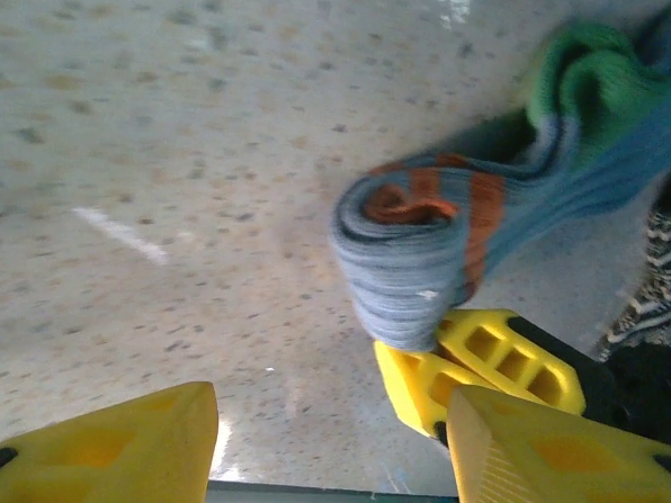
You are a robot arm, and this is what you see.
Query: What's the range from the camera to the grey-blue sock at (415, 246)?
A. 7.3 cm B. 11.8 cm
Result: B.
Query: I'd like the distance from the camera to the spot at (8, 29).
A. 4.7 cm B. 7.0 cm
Result: B.
Query: Is the spot at (306, 428) further away from the camera than the spot at (206, 342)?
A. No B. Yes
Result: B.
Query: need distance the spot at (422, 44) to the grey-blue sock at (415, 246)
A. 3.1 cm B. 8.7 cm C. 5.2 cm
Result: C.
Query: Estimate the camera's range to the spot at (509, 382).
A. 14.6 cm B. 9.1 cm
Result: A.
Query: Please report how much more distance separates the camera from the spot at (494, 279) than from the spot at (422, 44).
A. 6.8 cm B. 18.9 cm C. 11.3 cm
Result: C.
Query: Quick one: depth of the spot at (656, 12)?
A. 31.1 cm B. 14.4 cm C. 6.7 cm D. 67.1 cm
Result: B.
